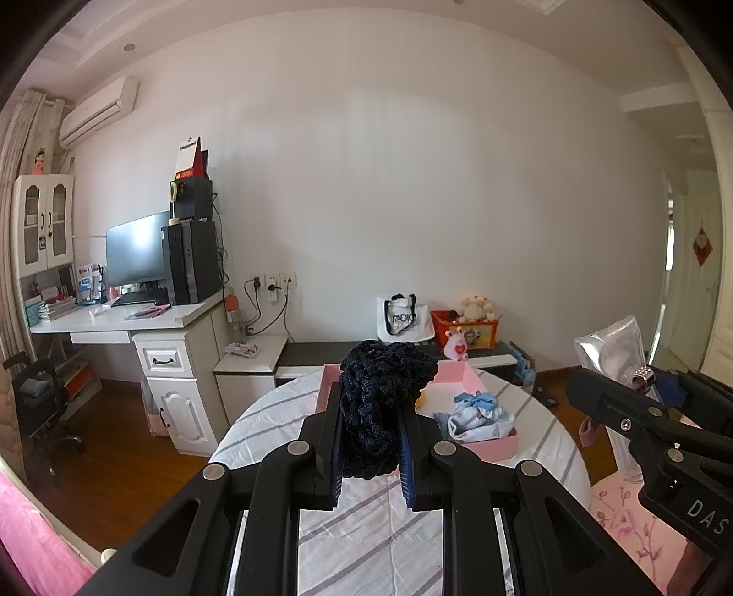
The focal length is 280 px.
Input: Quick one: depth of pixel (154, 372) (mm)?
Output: 1096 mm.
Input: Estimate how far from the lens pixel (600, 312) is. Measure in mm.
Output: 1859 mm.
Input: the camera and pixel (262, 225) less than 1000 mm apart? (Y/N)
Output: N.
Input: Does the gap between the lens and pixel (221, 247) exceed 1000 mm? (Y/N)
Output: Y.
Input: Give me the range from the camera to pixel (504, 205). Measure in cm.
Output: 157.3 cm.
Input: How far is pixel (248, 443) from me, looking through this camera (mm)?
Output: 395 mm.
